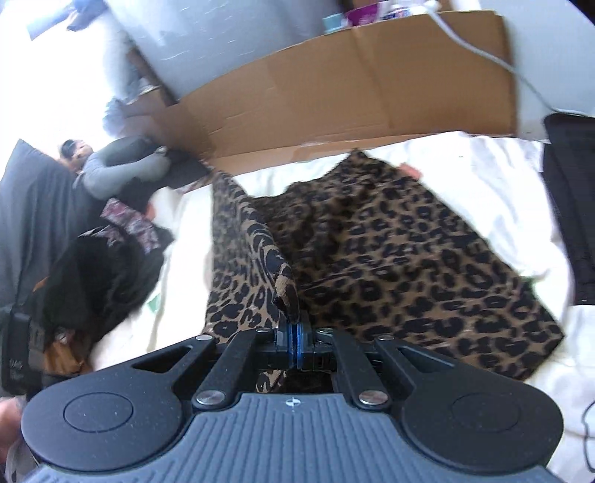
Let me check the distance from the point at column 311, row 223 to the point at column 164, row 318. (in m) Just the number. 0.288
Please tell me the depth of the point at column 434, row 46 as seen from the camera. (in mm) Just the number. 276
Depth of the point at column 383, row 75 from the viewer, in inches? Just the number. 14.4
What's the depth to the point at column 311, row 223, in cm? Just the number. 36.7
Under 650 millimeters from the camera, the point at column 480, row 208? Yes
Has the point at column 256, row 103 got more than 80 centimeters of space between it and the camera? No
